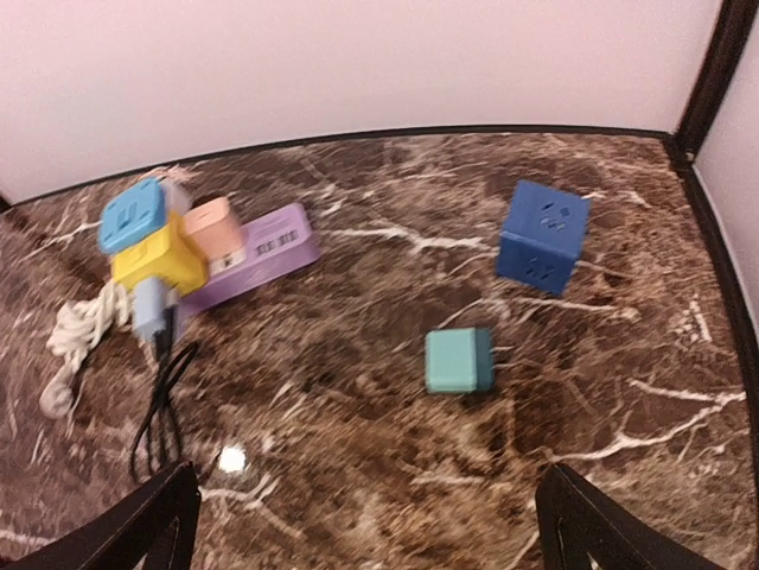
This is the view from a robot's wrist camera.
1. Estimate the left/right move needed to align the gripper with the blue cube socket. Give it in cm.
Right by 12.3 centimeters.
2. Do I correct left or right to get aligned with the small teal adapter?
Right.
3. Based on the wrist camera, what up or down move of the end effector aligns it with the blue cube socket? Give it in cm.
Up by 0.4 centimeters.
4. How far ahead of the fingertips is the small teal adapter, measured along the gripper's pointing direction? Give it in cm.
16.0 centimeters.
